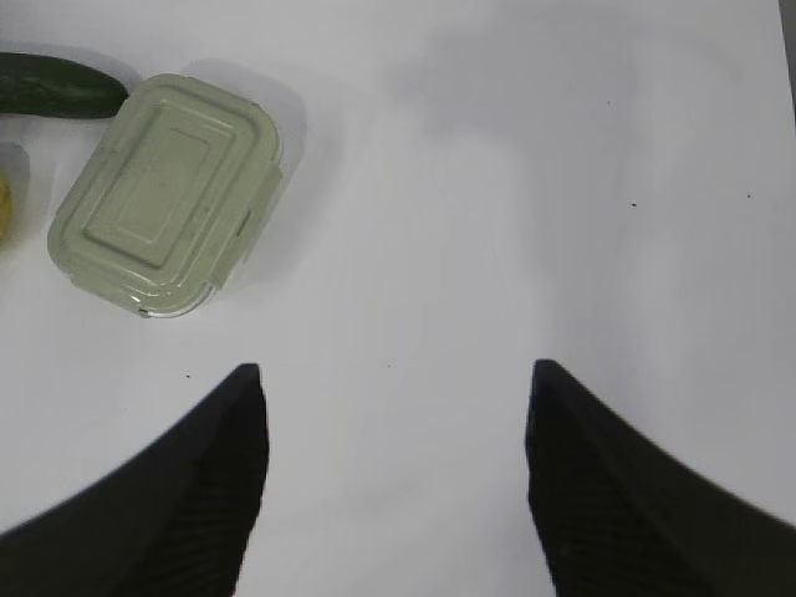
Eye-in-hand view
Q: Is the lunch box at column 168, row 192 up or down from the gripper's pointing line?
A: down
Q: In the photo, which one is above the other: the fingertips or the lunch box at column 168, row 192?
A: the lunch box at column 168, row 192
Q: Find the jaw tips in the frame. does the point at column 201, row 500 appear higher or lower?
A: lower
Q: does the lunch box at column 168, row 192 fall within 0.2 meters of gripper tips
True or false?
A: false
